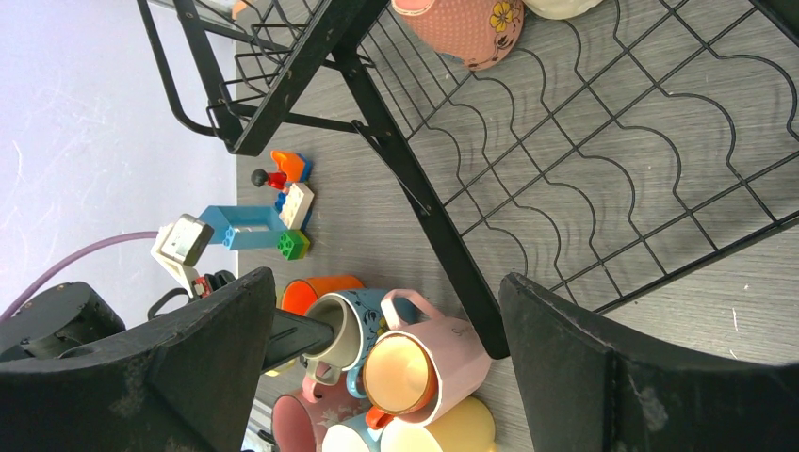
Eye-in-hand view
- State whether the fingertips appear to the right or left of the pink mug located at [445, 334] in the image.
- Left
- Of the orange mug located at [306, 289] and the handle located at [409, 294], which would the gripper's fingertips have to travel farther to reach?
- The orange mug
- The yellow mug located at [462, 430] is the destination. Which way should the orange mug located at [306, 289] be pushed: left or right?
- Right
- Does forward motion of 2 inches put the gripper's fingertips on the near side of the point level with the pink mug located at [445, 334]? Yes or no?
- Yes
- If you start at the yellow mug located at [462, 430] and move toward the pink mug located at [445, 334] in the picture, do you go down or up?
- Up
